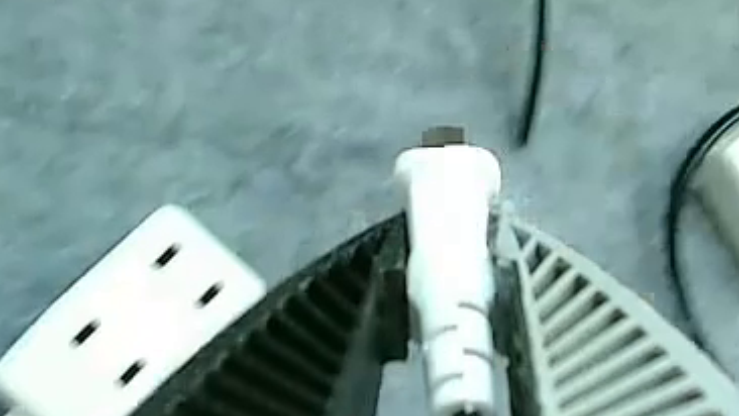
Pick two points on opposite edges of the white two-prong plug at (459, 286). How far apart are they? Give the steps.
True size ≈ 1.1 cm
Endpoints: (409, 292), (493, 283)
Size in the image = √((493 − 409)² + (292 − 283)²) = 84 px
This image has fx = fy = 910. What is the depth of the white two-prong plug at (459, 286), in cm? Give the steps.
Distance from the camera = focal length × true size / size in the image = 910 × 1.1 / 84 = 11.9 cm
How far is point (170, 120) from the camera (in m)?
0.213
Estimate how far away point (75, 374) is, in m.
0.177
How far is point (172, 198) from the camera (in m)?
0.210
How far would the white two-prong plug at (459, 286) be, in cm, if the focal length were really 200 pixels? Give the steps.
Distance from the camera = focal length × true size / size in the image = 200 × 1.1 / 84 = 2.6 cm
